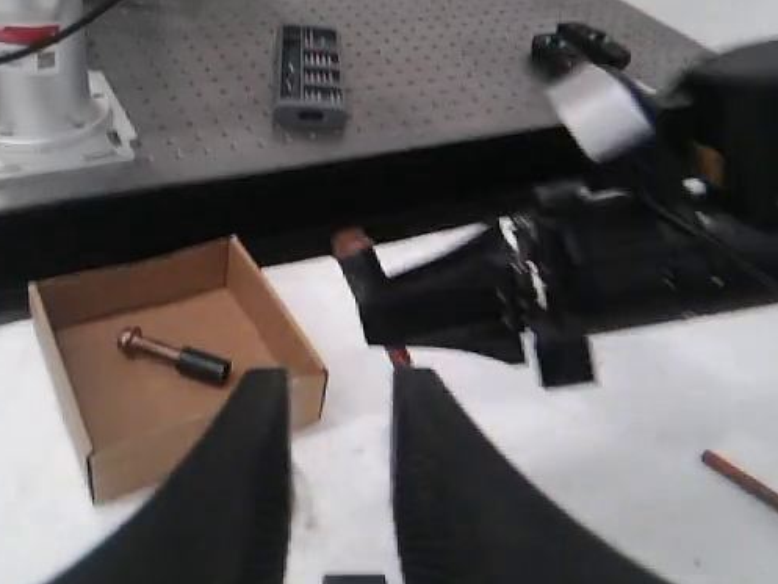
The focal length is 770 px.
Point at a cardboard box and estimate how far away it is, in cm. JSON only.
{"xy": [133, 414], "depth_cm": 49.7}
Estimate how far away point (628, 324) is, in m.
0.291
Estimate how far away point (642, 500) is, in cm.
49.3
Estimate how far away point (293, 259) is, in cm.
65.9
